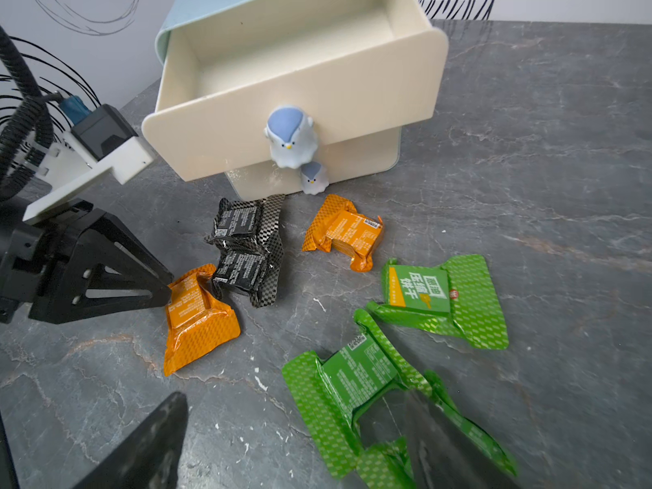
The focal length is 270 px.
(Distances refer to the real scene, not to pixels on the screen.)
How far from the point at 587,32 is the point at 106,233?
1.861ft

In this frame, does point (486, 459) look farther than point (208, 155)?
No

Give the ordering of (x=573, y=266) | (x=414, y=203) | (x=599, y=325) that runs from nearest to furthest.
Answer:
(x=599, y=325)
(x=573, y=266)
(x=414, y=203)

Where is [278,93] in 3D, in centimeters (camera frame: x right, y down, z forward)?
(-2.6, -7.5, 14.4)

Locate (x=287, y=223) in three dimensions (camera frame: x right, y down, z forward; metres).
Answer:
(-0.042, -0.021, 0.286)

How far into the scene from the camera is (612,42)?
0.342 m

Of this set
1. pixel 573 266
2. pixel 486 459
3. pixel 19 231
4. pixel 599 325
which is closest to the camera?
pixel 486 459

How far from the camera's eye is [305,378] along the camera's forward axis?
0.196 m

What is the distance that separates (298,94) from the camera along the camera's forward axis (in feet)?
0.478

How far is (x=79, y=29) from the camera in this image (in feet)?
1.527

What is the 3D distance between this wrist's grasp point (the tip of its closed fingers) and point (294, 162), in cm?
11.3

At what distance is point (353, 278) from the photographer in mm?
243

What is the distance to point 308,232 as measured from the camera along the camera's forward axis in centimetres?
26.1

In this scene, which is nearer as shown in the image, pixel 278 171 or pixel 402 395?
pixel 402 395

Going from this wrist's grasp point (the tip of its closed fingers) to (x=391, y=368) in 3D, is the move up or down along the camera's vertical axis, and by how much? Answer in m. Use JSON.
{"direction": "down", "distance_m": 0.026}

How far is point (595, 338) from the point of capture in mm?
195

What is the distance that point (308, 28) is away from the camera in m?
0.210

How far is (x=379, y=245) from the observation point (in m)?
0.256

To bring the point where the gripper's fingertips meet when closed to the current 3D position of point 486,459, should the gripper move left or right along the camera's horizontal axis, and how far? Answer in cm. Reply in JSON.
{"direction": "right", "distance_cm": 4.8}

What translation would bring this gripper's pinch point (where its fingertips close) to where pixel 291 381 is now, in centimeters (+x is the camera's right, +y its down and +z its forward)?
(-1.5, 4.1, 9.9)

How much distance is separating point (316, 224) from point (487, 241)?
5.64 inches

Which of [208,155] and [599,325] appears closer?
[208,155]

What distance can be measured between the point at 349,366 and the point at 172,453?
0.423 feet

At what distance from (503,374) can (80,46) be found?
785 mm

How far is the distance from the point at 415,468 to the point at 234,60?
0.847 feet

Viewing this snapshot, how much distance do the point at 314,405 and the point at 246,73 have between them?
23.5cm

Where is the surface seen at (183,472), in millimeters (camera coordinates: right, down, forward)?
(-101, 151, 184)
